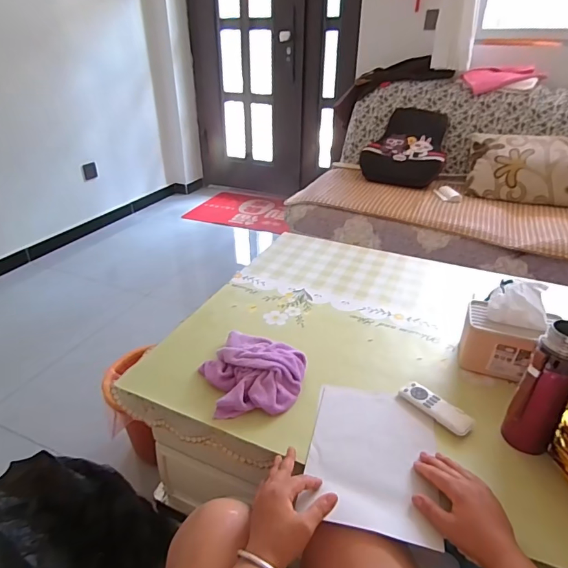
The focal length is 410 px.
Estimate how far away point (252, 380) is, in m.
0.71
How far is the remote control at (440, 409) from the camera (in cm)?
69.8
